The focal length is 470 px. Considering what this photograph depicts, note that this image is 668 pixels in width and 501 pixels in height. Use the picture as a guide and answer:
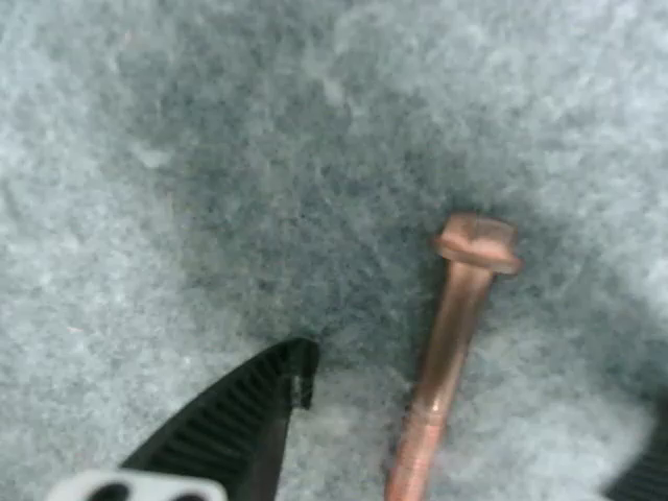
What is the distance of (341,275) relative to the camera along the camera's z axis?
10.2cm

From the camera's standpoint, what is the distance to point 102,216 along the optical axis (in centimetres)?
10.5

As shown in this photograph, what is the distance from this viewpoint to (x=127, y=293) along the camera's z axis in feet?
0.357

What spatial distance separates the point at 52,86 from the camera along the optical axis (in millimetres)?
100

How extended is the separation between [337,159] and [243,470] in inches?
2.38

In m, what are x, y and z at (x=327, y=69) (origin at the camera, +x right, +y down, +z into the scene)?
(-0.004, -0.036, 0.093)

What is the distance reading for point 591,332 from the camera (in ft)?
0.321

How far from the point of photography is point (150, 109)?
9.9 cm

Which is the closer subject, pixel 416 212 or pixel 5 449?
pixel 416 212

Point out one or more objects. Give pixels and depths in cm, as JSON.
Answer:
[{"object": "copper bolt", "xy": [454, 334], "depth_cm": 9.8}]

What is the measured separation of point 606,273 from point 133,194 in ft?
0.331

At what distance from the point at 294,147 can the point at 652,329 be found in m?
0.082

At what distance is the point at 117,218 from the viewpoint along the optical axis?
0.344 feet

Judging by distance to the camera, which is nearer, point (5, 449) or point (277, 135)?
point (277, 135)

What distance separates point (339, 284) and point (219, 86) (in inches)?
1.89

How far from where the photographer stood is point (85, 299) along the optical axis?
110mm

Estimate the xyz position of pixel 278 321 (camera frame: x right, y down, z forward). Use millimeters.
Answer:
(-15, 16, 107)
